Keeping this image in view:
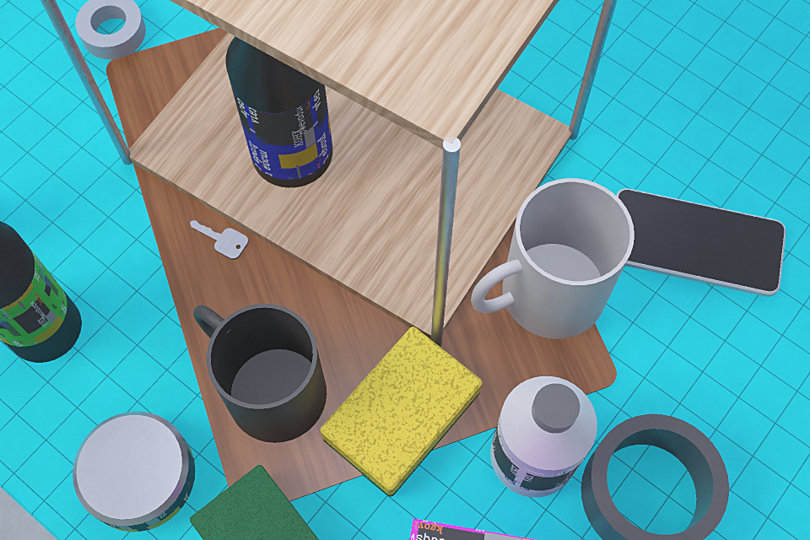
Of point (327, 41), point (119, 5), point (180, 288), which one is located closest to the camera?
point (327, 41)

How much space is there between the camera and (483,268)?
854mm

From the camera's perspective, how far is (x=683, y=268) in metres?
0.852

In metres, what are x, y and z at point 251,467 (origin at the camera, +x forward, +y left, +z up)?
(0.794, 0.117, -0.151)

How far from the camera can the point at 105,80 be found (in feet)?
3.067

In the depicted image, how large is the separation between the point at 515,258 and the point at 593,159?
0.604 ft

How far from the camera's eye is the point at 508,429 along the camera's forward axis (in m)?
0.704

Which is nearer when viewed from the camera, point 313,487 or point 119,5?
point 313,487

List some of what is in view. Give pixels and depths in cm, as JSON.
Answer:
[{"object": "bottle", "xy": [542, 435], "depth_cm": 68.5}]

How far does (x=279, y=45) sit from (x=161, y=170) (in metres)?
0.346

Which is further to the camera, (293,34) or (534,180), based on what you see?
(534,180)

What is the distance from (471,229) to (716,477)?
27.4 cm

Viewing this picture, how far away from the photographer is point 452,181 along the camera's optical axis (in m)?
0.573

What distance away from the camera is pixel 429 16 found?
57.6 centimetres

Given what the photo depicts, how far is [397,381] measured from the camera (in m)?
0.791

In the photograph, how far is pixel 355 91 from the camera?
0.557 m

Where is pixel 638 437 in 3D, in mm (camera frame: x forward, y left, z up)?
(779, -175, -125)

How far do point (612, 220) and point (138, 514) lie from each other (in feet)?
1.339
